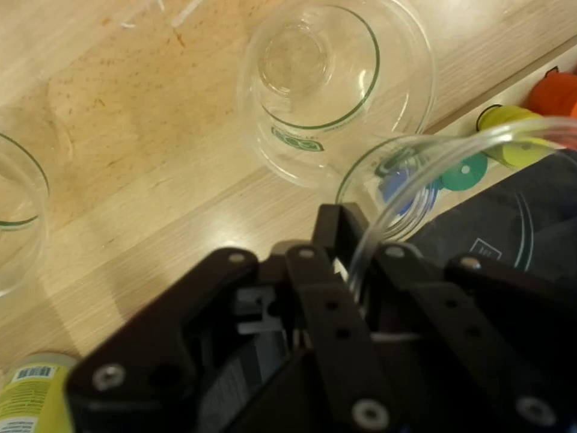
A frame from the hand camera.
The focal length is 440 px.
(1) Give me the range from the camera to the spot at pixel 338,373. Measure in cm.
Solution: 7.5 cm
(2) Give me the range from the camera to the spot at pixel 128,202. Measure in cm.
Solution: 32.3 cm
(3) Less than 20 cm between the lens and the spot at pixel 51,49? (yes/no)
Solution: no
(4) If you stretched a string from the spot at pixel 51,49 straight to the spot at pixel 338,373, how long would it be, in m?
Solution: 0.279 m
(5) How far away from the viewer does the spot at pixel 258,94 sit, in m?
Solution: 0.306 m
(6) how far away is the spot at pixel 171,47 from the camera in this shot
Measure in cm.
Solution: 28.1 cm
